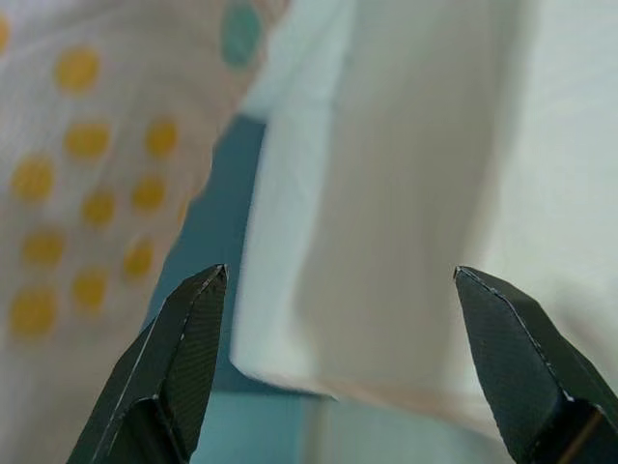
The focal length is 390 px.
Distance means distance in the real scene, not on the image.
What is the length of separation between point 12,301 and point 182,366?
0.07 metres

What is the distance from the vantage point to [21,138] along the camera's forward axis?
113mm

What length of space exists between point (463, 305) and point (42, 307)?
12.2 cm

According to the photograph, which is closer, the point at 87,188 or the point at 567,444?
the point at 567,444

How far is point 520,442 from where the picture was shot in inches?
3.11

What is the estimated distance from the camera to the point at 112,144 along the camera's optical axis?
12.8 cm

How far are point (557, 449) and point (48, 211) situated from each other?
0.14 m

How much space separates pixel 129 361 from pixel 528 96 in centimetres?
38.3

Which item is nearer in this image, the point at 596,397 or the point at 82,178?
the point at 596,397

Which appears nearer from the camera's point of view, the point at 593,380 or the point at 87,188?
the point at 593,380

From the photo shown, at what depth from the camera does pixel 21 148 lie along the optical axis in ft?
0.37

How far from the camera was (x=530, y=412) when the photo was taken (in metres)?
0.08

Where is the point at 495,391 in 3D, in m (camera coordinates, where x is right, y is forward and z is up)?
(0.043, 0.090, -0.038)

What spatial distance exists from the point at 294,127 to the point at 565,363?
2.411ft

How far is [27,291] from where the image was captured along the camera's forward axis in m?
0.11

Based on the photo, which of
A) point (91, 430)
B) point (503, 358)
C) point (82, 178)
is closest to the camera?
point (91, 430)

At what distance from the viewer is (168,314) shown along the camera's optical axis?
0.271 ft

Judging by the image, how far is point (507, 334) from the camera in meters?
0.09

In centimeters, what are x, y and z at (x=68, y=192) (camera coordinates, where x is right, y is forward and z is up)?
(-7.4, 11.9, 1.0)

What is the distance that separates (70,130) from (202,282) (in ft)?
0.22

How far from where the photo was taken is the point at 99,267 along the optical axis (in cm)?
12.8

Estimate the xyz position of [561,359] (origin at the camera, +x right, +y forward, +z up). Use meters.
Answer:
(0.047, 0.073, -0.025)

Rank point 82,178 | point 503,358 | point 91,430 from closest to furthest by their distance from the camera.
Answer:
point 91,430 < point 503,358 < point 82,178
